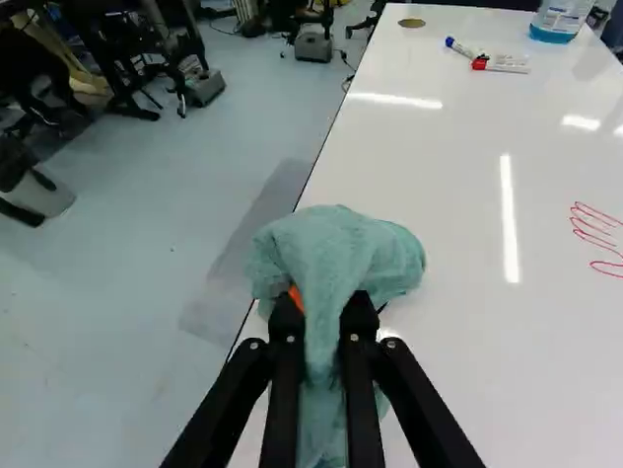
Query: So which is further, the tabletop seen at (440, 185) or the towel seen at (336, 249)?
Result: The farther one is the tabletop.
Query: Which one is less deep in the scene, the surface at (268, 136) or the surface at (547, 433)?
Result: It looks like the surface at (547, 433) is nearer.
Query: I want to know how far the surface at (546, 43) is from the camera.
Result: That's 57.2 cm.
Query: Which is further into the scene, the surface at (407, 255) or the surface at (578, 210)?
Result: The more distant is the surface at (578, 210).
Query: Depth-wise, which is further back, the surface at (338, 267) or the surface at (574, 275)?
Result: Farther: the surface at (574, 275)
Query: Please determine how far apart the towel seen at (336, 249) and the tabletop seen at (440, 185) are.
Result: Around 25.2 cm, point to point.
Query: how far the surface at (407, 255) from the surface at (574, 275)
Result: My estimate is 22.7 cm.
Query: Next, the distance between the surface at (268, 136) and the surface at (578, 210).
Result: roughly 172.2 cm
